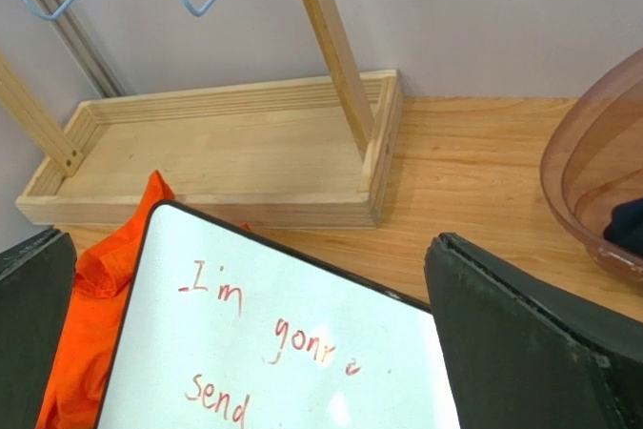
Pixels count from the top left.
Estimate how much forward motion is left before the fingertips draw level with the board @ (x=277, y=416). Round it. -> 8 centimeters more.
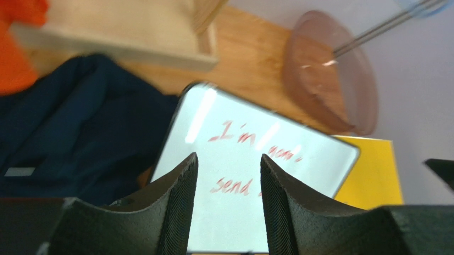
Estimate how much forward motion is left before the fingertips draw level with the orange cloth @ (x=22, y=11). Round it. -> 27 centimeters more.
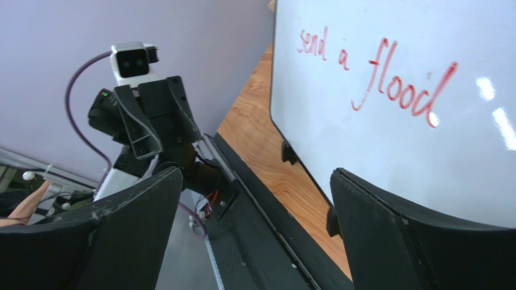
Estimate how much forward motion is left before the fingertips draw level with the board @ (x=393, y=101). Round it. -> 5 centimeters more.
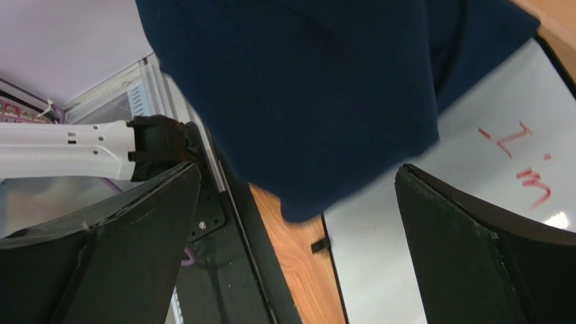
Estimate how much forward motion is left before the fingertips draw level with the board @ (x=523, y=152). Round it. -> 8 centimeters more.
